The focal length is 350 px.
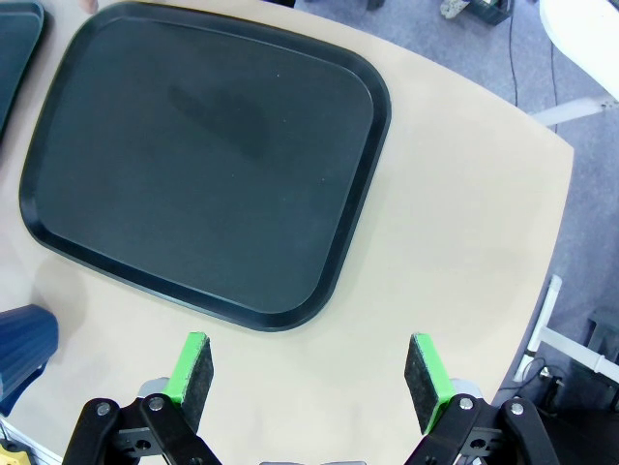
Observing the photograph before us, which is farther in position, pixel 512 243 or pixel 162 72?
pixel 512 243

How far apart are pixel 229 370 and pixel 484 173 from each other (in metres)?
0.327

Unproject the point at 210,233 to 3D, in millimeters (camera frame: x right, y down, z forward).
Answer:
(-91, -8, 308)

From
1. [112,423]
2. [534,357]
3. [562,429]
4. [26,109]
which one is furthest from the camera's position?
[534,357]

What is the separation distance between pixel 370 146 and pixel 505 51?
4.655ft

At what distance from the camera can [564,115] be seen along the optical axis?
62.1 centimetres

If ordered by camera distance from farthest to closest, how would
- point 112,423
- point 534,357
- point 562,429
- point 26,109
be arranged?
point 534,357, point 562,429, point 26,109, point 112,423

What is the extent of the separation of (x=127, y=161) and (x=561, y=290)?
175.8cm

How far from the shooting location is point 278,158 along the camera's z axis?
307 mm

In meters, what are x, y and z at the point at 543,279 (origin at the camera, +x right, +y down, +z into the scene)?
(0.272, 0.043, 0.344)

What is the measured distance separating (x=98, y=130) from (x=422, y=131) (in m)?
0.321

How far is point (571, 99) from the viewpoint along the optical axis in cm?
126.2

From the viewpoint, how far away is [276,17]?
0.972 ft

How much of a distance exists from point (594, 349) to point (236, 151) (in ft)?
6.494

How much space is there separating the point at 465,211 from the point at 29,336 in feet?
1.490

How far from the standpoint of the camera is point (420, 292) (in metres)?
0.332

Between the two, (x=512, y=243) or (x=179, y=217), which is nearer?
(x=179, y=217)

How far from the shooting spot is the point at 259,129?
30.3 centimetres

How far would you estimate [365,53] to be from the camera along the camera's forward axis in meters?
0.307

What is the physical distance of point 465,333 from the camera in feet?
1.120

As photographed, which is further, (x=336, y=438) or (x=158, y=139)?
(x=336, y=438)

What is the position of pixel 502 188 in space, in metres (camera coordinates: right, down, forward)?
(0.204, -0.057, 0.330)

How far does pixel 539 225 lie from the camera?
33.8cm
